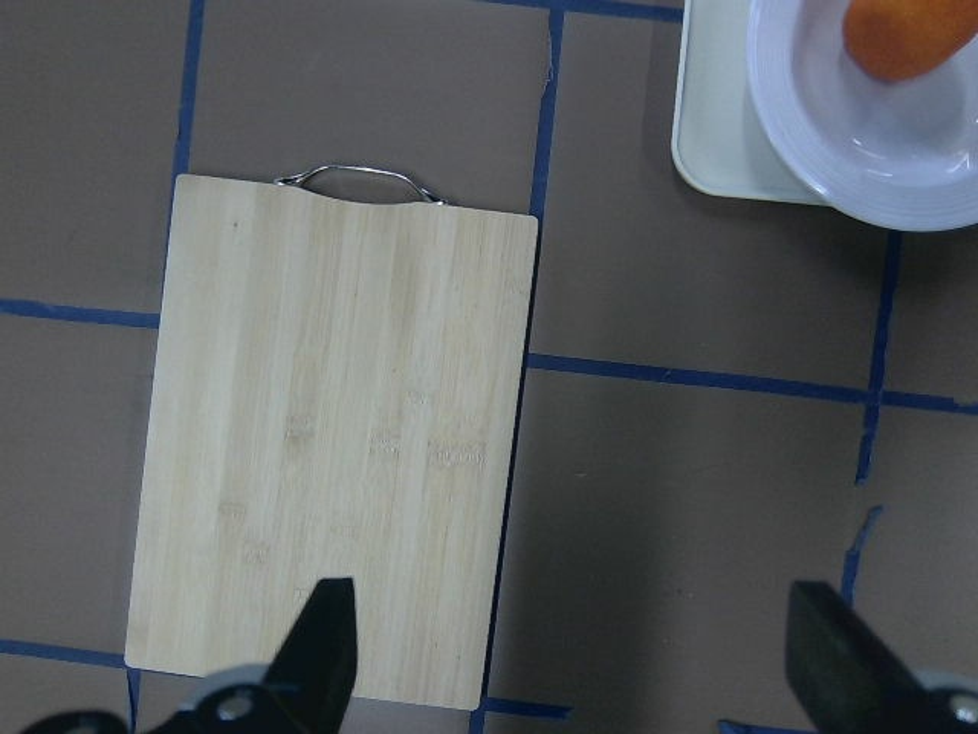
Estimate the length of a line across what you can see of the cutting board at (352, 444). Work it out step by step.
Actual size: about 24.1 cm
Opposite edges: (151, 420), (507, 463)
Size in pixels = sqrt((507 - 151)^2 + (463 - 420)^2) = 359 px
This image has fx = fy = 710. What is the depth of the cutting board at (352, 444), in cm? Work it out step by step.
Distance = focal length * actual size / size in pixels = 710 * 24.1 / 359 = 47.7 cm
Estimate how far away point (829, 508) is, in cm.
47.5
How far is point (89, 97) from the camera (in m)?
0.47
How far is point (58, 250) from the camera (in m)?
0.48
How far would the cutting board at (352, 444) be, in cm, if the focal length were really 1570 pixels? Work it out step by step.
Distance = focal length * actual size / size in pixels = 1570 * 24.1 / 359 = 105.4 cm
